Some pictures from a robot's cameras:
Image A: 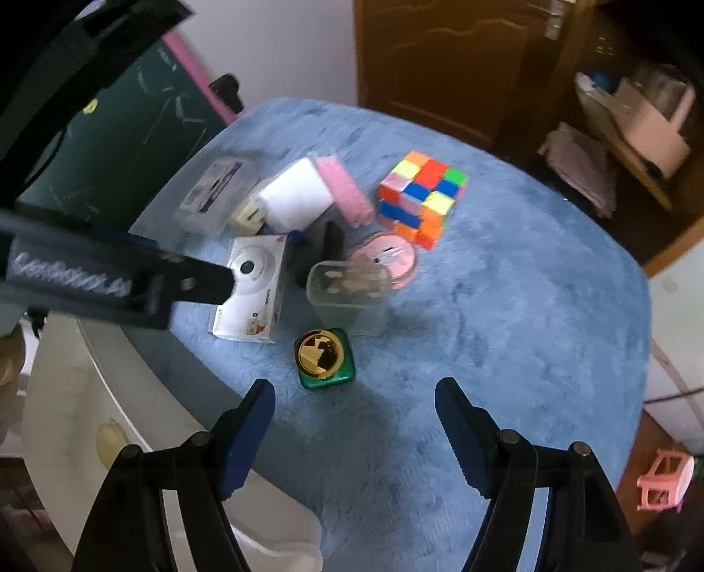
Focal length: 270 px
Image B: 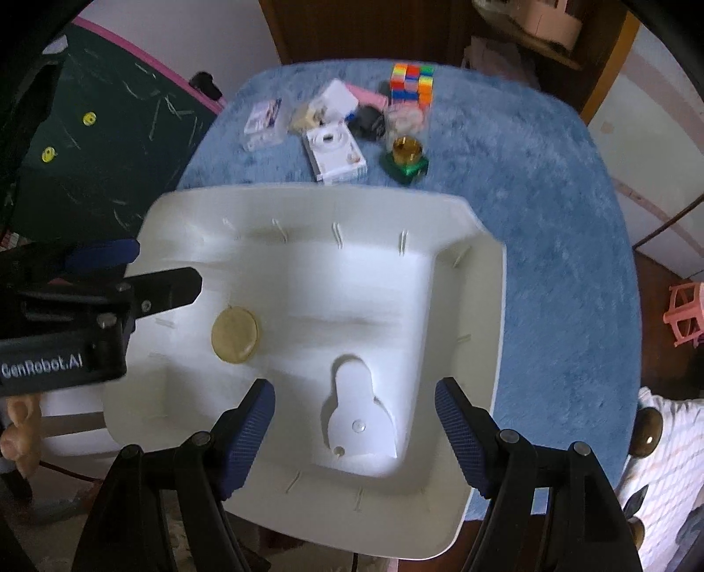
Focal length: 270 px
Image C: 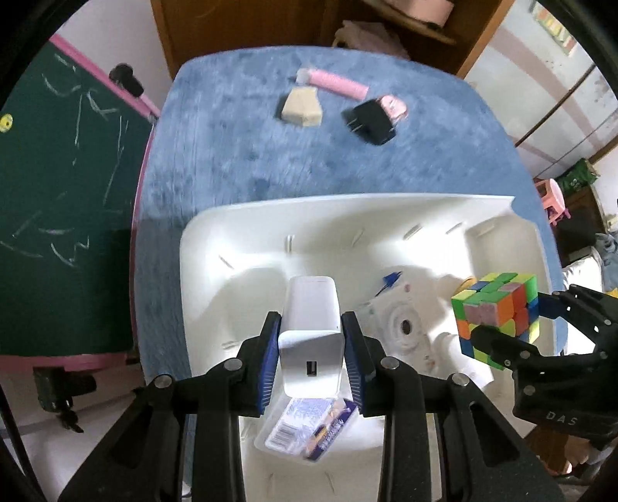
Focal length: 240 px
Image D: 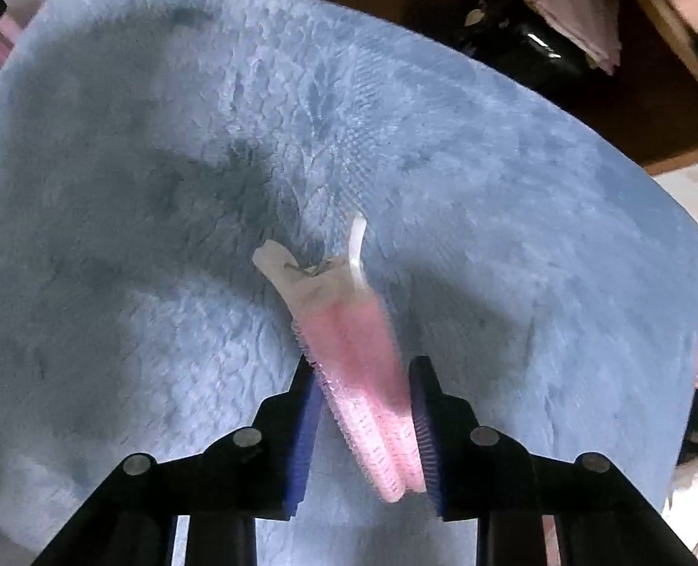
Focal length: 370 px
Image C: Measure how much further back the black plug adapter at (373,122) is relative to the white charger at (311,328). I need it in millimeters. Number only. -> 145
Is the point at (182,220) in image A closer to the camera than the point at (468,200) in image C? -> No
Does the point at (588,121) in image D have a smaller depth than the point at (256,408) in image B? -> No
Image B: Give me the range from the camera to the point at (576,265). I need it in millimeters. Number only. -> 223
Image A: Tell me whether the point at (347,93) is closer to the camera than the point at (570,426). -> No
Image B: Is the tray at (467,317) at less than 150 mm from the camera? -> No
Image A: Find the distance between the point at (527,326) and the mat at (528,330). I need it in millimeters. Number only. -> 4
